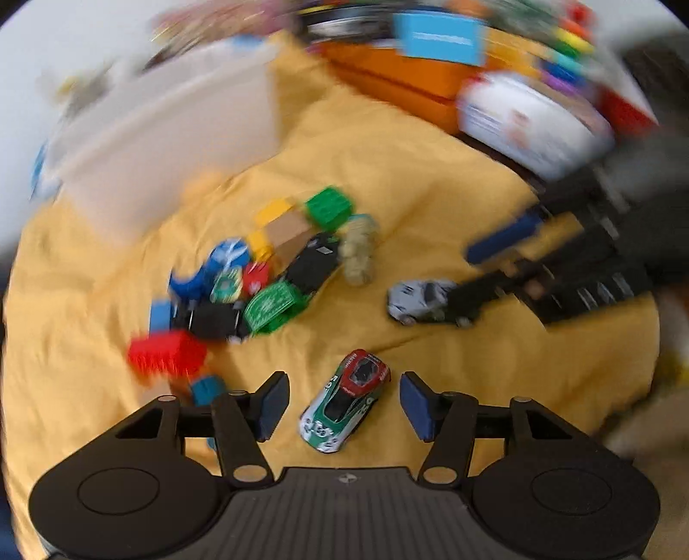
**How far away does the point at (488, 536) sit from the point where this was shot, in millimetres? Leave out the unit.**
41

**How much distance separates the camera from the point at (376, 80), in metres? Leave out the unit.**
0.392

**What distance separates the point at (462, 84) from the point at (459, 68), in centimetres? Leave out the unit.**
2.2

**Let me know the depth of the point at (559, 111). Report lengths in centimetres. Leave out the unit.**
22.8

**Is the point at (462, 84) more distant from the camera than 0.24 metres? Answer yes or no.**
yes

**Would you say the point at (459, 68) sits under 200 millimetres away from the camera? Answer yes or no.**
no

